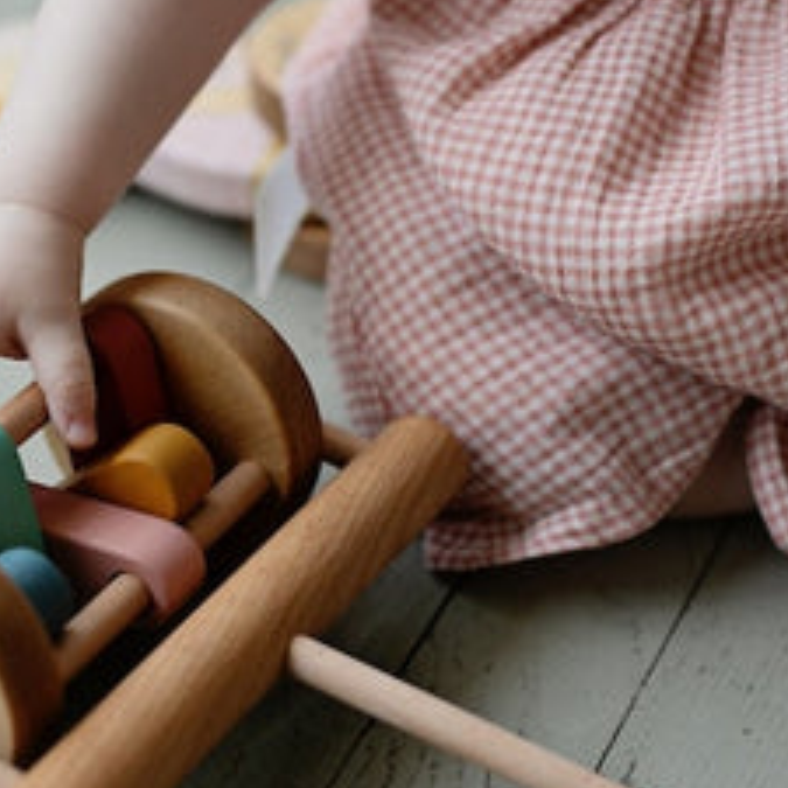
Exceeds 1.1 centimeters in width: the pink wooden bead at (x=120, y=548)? Yes
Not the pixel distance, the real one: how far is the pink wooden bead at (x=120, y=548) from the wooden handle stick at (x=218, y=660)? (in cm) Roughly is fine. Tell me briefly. roughly 5 centimeters
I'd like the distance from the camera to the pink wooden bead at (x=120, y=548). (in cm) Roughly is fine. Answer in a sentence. It's roughly 82 centimeters from the lens.
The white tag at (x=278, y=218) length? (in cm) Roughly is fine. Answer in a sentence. My estimate is 5 centimeters.
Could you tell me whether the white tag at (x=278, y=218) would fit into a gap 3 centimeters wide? Yes
